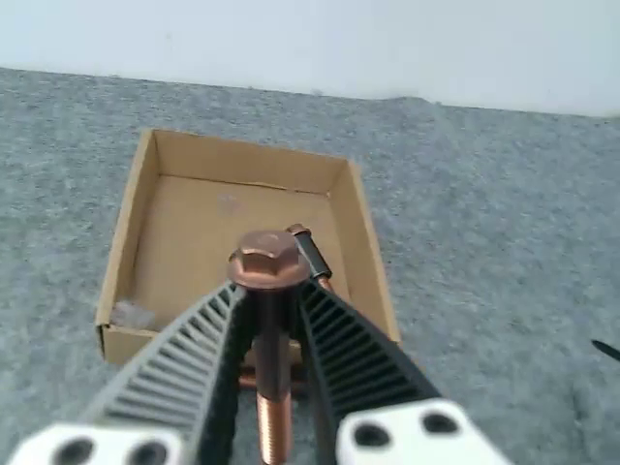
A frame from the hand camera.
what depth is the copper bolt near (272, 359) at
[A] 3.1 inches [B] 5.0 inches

B

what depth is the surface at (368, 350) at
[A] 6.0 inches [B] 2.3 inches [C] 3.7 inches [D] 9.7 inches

C

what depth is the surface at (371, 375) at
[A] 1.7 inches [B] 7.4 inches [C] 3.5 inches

C

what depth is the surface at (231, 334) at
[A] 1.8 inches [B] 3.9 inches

B

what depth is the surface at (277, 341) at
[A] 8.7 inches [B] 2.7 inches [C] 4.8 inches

C

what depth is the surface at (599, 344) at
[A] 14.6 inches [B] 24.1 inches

A

